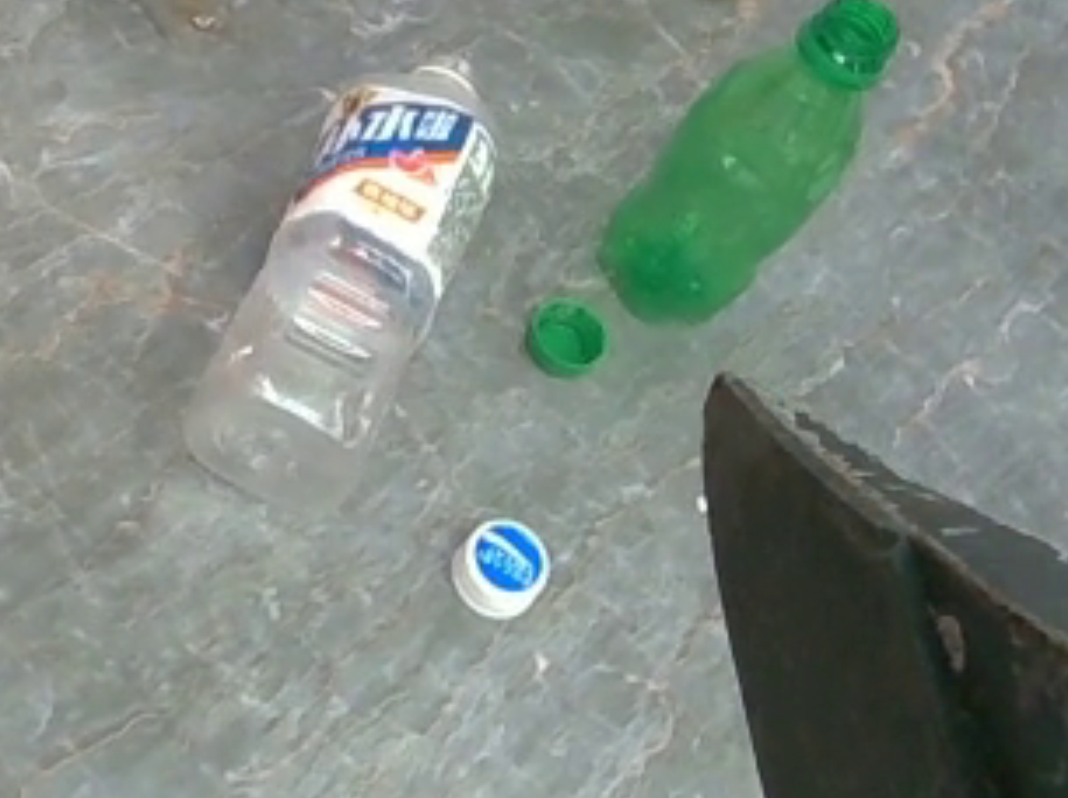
- Suppose two copies of the green bottle seen at (761,152) slid sideways at the same speed in opposite directions. Which way, left or right, is the one that exits the photo first going?
- right
- If this shot were displayed mirrored, like a selfie preview, is the green cap seen at (565,344) on the left or right of the green bottle seen at (761,152)?
- right
